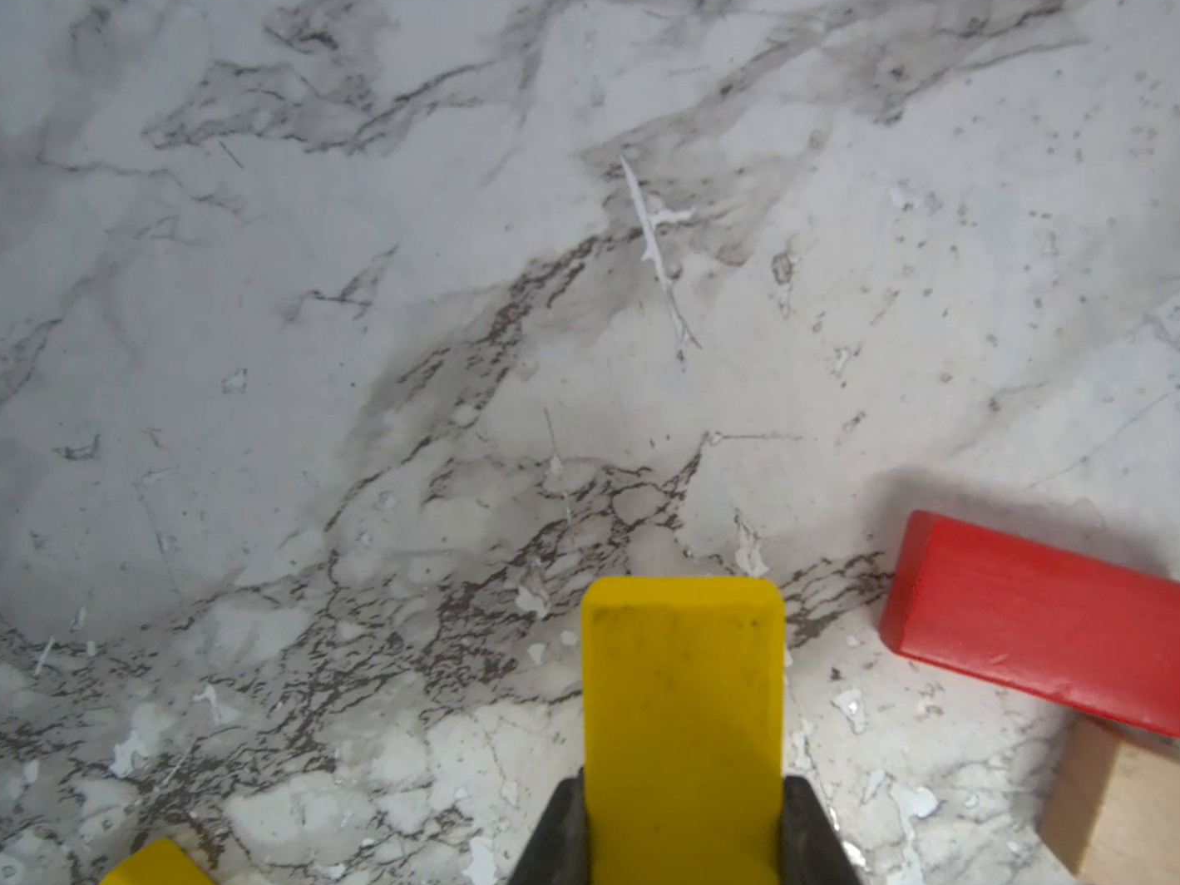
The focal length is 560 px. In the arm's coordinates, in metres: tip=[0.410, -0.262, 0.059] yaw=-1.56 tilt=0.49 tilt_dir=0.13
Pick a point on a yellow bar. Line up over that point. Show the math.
Yellow bar: at (679, 638)
Where the gripper would land: (668, 799)
Error right in the picture ≈ 0.002 m
Error up in the picture ≈ 0.029 m
Picture right, in the arm's axes = (cos(yaw), sin(yaw)) = (cos(-1.56), sin(-1.56)) = (0.011, -1.000)
Picture up, in the arm's axes = (-sin(yaw), cos(yaw)) = (1.000, 0.011)
Move = error right × picture right + error up × picture up = 0.002 × (0.011, -1.000) + 0.029 × (1.000, 0.011) = (0.029, -0.002) m
Target = tip + move = (0.410, -0.262) + (0.029, -0.002) = (0.439, -0.264) m
Length of the move = √(0.029² + (-0.002)²) = 0.029 m
Already lined up (within 0.02 m)? 0.029 ≥ 0.02, so no
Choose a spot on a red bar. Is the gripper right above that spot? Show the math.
Red bar: at (1095, 635)
Where the gripper would land: (668, 799)
Error right in the picture ≈ 0.086 m
Error up in the picture ≈ 0.021 m
Picture right, in the arm's axes = (cos(yaw), sin(yaw)) = (cos(-1.56), sin(-1.56)) = (0.011, -1.000)
Picture up, in the arm's axes = (-sin(yaw), cos(yaw)) = (1.000, 0.011)
Move = error right × picture right + error up × picture up = 0.086 × (0.011, -1.000) + 0.021 × (1.000, 0.011) = (0.022, -0.086) m
Target = tip + move = (0.410, -0.262) + (0.022, -0.086) = (0.432, -0.348) m
Length of the move = √(0.022² + (-0.086)²) = 0.089 m
Lined up (within 0.02 m)? 0.089 ≥ 0.02, so no
